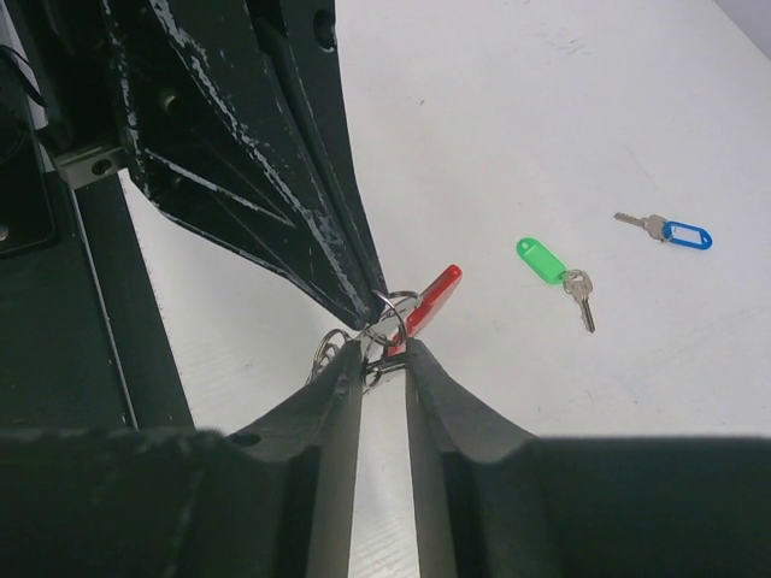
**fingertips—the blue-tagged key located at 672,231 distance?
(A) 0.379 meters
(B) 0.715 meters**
A

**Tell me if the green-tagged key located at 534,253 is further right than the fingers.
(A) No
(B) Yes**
B

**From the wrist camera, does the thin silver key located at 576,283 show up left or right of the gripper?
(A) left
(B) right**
B

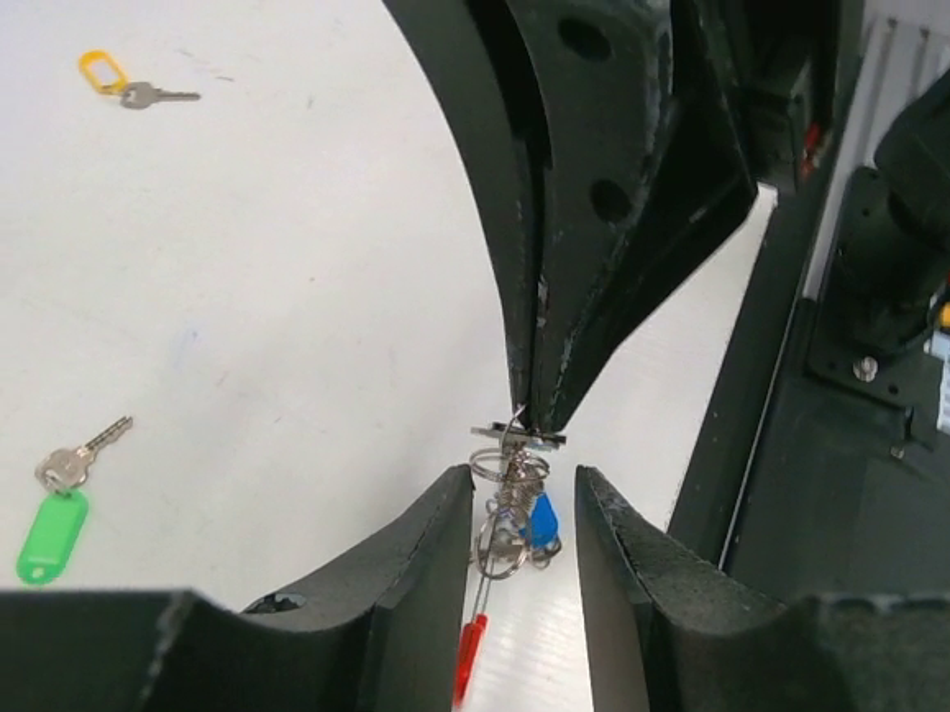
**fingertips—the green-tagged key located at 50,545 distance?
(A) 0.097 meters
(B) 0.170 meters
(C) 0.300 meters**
C

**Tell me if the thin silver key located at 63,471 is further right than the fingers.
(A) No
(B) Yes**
A

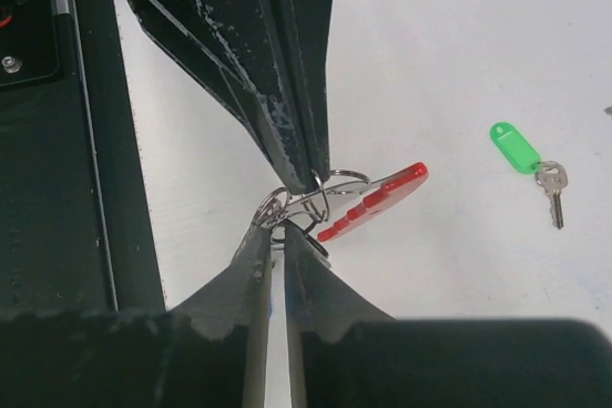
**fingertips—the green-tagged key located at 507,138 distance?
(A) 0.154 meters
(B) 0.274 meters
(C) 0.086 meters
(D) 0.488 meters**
B

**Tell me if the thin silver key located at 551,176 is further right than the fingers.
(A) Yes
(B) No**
A

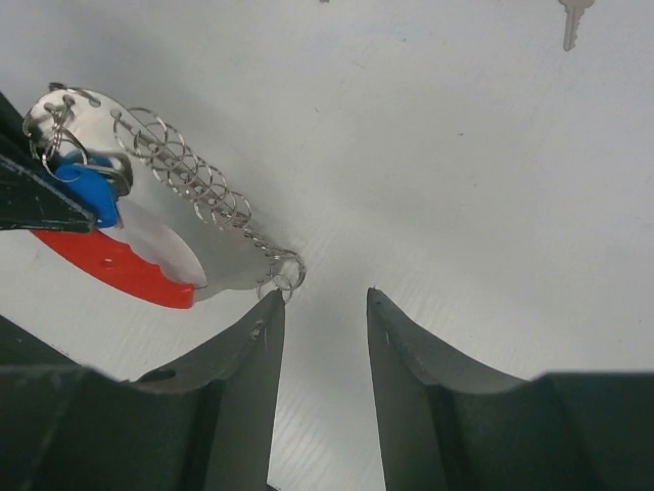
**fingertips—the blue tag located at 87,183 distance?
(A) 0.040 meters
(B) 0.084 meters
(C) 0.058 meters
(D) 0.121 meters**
D

